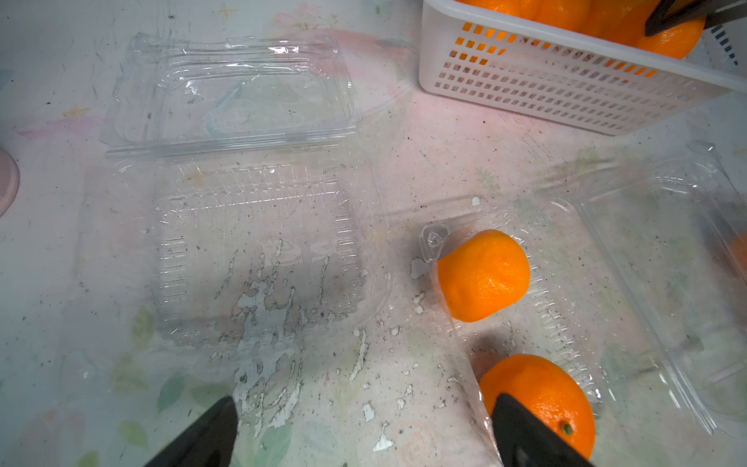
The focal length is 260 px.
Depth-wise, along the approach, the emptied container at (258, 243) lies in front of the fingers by 15.6 centimeters.
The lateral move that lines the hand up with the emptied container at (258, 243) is 9.8 centimeters to the left.
